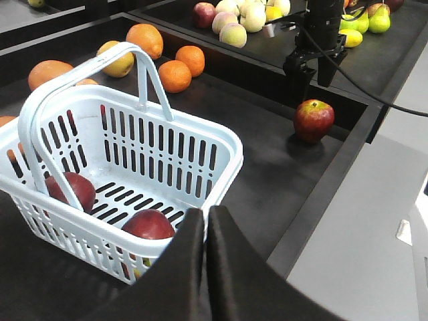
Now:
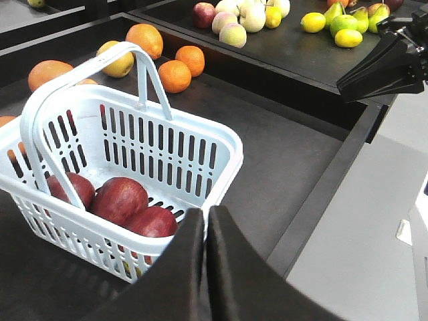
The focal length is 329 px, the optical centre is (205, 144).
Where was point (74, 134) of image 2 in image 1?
[74, 134]
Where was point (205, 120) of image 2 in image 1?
[205, 121]
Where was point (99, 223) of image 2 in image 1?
[97, 224]
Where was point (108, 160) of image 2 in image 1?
[108, 160]
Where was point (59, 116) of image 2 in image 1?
[60, 116]
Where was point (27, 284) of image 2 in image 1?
[27, 285]
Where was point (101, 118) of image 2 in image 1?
[102, 118]
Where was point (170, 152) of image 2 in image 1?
[170, 152]
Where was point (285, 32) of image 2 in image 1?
[285, 32]
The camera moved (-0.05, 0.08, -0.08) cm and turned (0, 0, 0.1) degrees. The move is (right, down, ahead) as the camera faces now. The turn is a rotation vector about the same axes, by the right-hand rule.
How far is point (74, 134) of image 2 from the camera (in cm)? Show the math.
Same point in image 1: (74, 134)
Lens distortion: small
With the camera's turn undone = (74, 134) rotated by (0, 0, -0.1) degrees = (74, 134)
Disparity in x = 74 - 74 = 0 px, too small to triangulate
Depth: about 50.5 cm
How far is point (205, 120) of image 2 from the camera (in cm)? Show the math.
Same point in image 1: (205, 121)
Lens distortion: small
With the camera's turn undone = (205, 121) rotated by (0, 0, -0.1) degrees = (205, 121)
Disparity in y = 121 - 120 = 1 px, too small to triangulate
Depth: about 43.0 cm
